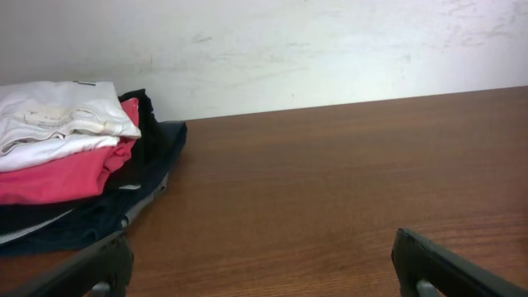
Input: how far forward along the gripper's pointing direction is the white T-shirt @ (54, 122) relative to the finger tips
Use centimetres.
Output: around 26.7 cm
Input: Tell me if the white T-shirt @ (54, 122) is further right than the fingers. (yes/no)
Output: no
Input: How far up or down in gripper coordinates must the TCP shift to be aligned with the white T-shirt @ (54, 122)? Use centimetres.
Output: down by 5.4 cm
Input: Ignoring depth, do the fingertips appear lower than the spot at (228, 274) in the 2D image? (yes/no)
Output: no
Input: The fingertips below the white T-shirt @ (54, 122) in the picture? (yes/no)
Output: yes
